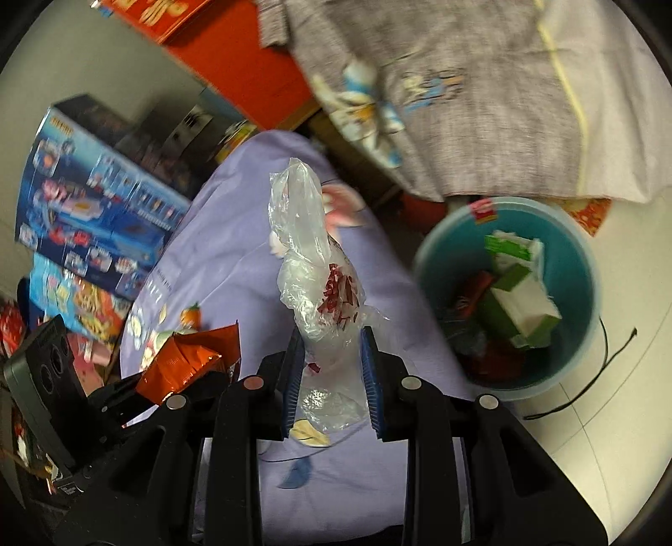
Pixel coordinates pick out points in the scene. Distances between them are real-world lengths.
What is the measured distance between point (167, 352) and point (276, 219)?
0.108 metres

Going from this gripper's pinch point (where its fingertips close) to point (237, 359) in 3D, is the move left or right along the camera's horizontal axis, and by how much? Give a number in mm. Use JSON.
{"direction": "left", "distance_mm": 62}

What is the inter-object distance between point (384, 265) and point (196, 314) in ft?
1.134

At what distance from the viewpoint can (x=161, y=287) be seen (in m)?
0.545

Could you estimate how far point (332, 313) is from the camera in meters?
0.117

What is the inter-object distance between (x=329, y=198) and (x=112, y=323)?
0.959m

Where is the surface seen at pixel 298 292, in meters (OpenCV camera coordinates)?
(-0.016, 0.010, 0.124)

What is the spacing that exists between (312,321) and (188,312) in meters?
0.389

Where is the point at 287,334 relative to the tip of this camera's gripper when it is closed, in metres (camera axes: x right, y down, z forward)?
(-0.050, 0.035, 0.149)

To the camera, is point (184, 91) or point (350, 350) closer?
point (350, 350)

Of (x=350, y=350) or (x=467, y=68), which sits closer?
(x=350, y=350)

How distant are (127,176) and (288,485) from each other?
62.3 centimetres

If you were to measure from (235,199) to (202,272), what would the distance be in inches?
6.04

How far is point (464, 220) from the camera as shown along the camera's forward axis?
0.952ft

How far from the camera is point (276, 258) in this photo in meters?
0.335

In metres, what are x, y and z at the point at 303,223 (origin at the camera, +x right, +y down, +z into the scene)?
(-0.015, -0.024, 0.132)

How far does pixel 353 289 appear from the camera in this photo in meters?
0.128

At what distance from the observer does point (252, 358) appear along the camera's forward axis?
30.0 centimetres

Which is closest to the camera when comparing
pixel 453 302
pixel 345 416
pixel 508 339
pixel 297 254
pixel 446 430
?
pixel 446 430

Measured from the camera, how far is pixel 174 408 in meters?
0.061

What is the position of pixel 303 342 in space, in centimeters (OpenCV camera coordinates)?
(-1.3, 3.3, 11.6)

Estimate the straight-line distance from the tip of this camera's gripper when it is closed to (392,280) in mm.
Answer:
127

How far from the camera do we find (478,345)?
11.95 inches

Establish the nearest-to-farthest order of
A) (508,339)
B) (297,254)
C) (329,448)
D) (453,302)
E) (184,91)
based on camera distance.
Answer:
1. (297,254)
2. (329,448)
3. (508,339)
4. (453,302)
5. (184,91)

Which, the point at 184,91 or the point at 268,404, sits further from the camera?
the point at 184,91

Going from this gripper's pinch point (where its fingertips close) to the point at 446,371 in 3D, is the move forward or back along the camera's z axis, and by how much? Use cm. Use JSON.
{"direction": "forward", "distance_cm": 4.9}

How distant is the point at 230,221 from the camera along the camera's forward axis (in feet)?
1.455
